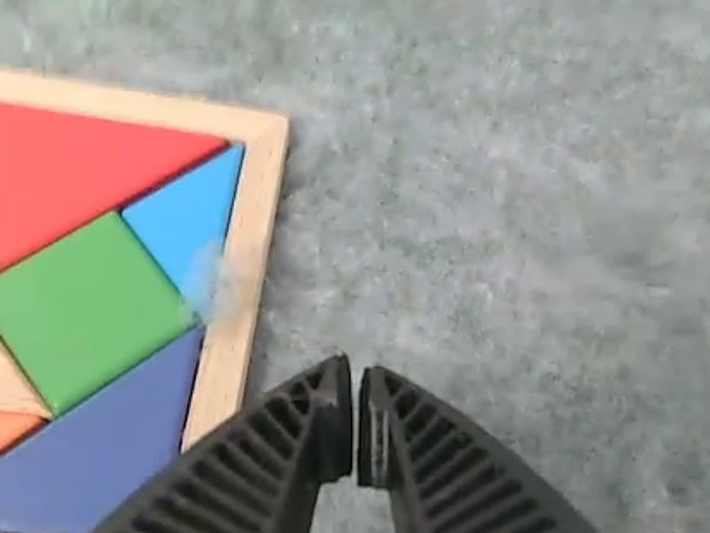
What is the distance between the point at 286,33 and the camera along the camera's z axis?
0.215 m

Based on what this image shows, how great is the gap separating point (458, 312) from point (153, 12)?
4.58 inches

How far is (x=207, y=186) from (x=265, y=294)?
0.099 ft

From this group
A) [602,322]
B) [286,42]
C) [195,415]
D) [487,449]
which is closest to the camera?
[487,449]

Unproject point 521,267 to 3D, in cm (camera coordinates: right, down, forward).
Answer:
(4.2, 0.0, 19.4)

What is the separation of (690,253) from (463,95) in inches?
2.86

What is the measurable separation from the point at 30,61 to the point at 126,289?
0.243 ft

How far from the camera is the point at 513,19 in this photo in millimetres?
222

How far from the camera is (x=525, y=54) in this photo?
0.715 feet

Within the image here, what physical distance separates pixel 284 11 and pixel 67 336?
10.6cm

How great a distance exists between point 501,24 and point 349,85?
1.93 inches

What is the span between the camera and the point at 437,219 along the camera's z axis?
0.648 feet

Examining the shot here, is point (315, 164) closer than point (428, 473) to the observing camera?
No

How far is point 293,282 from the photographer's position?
0.621 feet

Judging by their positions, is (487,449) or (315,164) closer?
(487,449)

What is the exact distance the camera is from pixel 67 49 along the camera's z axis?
209 millimetres

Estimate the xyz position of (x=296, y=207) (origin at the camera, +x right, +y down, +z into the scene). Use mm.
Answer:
(-15, -15, 196)

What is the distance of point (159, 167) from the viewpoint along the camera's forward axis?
0.190 m

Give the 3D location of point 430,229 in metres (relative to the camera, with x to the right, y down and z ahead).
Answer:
(0.019, -0.009, 0.196)

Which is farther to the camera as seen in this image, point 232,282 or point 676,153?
point 676,153

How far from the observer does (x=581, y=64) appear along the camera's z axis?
0.218 meters

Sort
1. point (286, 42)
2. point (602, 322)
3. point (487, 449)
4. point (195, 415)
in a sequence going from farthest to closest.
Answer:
point (286, 42)
point (602, 322)
point (195, 415)
point (487, 449)

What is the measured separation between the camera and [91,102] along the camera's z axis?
0.639ft
